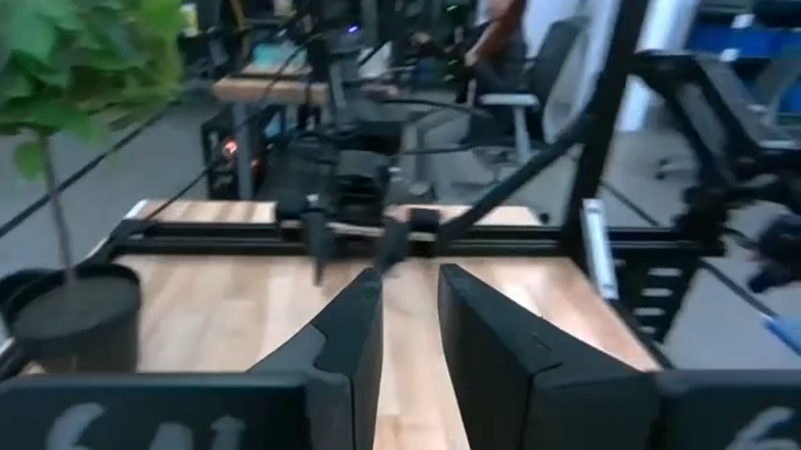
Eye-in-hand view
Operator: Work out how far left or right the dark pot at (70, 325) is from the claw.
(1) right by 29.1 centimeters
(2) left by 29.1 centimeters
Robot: (2) left by 29.1 centimeters
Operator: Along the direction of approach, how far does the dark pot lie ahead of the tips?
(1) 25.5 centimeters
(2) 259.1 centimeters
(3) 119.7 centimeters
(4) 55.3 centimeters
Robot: (1) 25.5 centimeters
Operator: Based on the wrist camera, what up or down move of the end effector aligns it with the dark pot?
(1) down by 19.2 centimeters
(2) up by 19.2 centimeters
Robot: (1) down by 19.2 centimeters
